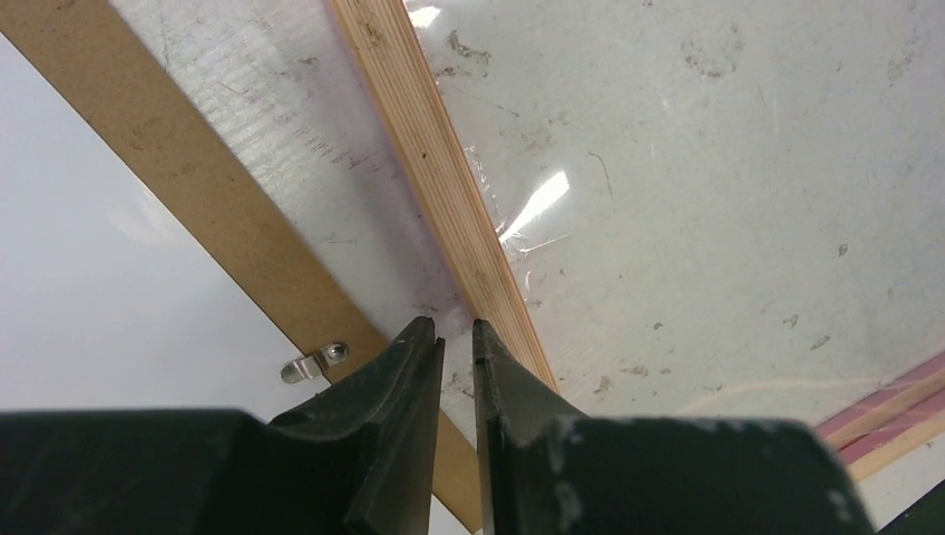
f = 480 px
I want to know the distance between the gripper fingertips and the brown backing near (77,41). Use centimetres. No need to be exact. Answer: 12
How far apart sideways are the gripper tips and the small metal clip near (307,367), and in what direction? Use centimetres. No need to be exact. Answer: 5 to the left
Looking at this photo, what's the depth of the small metal clip near (307,367)? Use centimetres. No need to be exact. Answer: 16
